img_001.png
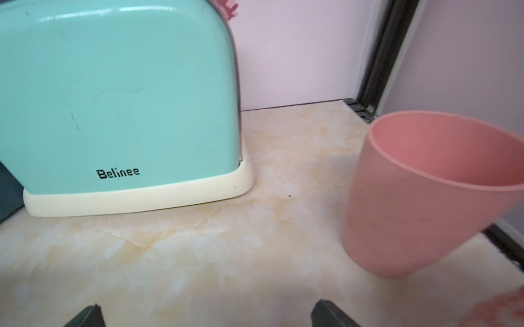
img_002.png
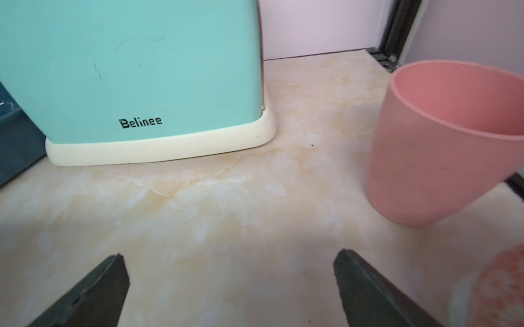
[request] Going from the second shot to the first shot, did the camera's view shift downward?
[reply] No
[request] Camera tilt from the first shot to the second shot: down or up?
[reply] Down
